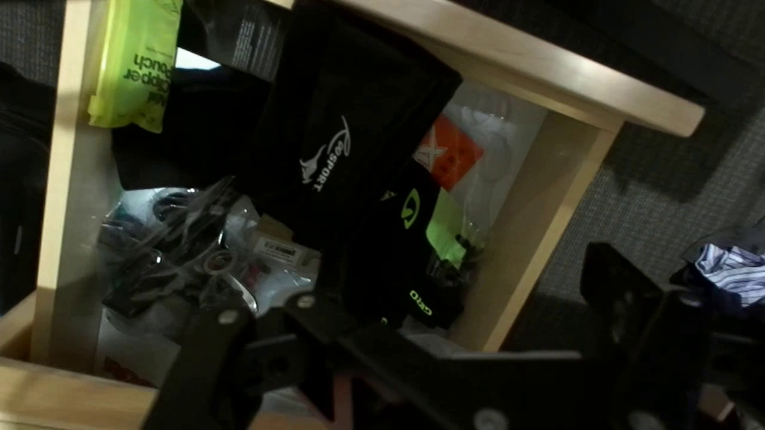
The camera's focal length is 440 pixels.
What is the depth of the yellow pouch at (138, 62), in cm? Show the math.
Real size ≈ 4.7 cm
Endpoints: (101, 55), (173, 70)
Size in pixels = √((173 − 101)² + (70 − 55)²) = 74 px
Distance = focal length × real size / size in pixels = 440 × 4.7 / 74 = 27.9 cm
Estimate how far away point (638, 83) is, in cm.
24.8
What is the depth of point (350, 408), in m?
0.100
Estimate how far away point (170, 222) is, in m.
0.345
